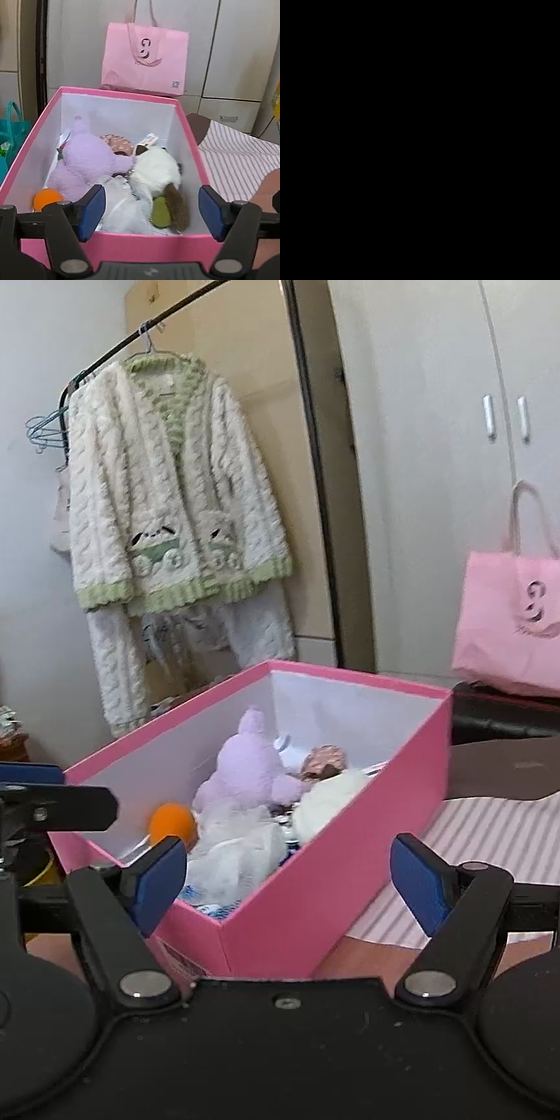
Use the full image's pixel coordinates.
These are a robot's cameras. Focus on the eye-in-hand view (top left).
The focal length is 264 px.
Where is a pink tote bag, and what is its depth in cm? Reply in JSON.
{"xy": [145, 63], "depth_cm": 96.5}
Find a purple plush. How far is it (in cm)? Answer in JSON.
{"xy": [83, 164], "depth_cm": 33.2}
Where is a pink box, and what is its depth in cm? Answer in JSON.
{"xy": [111, 245], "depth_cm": 19.6}
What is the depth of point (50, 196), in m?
0.304
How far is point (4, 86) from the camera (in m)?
1.149
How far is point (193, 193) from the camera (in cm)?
30.4
